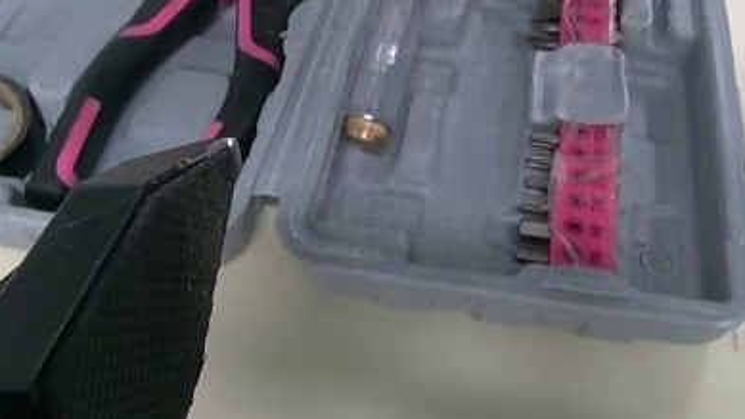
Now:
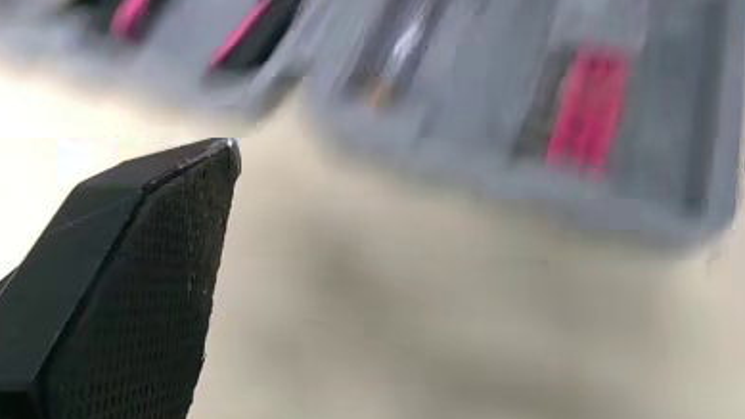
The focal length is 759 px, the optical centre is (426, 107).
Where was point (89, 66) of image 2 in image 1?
[30, 225]
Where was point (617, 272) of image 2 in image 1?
[647, 375]
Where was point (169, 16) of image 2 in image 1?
[112, 155]
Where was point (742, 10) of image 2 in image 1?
[721, 56]
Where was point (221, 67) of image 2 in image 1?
hidden
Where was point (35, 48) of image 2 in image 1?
out of view
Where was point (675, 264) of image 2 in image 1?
[707, 355]
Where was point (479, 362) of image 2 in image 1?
out of view
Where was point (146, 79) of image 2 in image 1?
hidden
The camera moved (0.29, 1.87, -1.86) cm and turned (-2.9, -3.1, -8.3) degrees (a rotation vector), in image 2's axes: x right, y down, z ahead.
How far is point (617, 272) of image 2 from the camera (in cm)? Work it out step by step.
Same point in image 1: (647, 375)
Lens distortion: small
Corrected for the turn = (647, 375) rotated by (2.9, 3.1, 8.3) degrees = (649, 368)
Disparity in y = 368 − 272 = 96 px
Pixels from centre = 368 − 107 = 261 px
Depth = (focal length × move down − pixels from centre × move ahead) / disparity = (759 × 1.87 − 261 × (-1.86)) / 96 = (1419.33 − (-485.46)) / 96 = 1904.79 / 96 = 19.8 cm
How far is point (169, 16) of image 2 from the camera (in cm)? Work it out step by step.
Same point in image 1: (112, 155)
Lens distortion: small
Corrected for the turn = (112, 155) rotated by (2.9, 3.1, 8.3) degrees = (158, 74)
Disparity in y = 74 − 16 = 58 px
Pixels from centre = 74 − 107 = -33 px
Depth = (focal length × move down − pixels from centre × move ahead) / disparity = (759 × 1.87 − (-33) × (-1.86)) / 58 = (1419.33 − 61.38) / 58 = 1357.95 / 58 = 23.4 cm
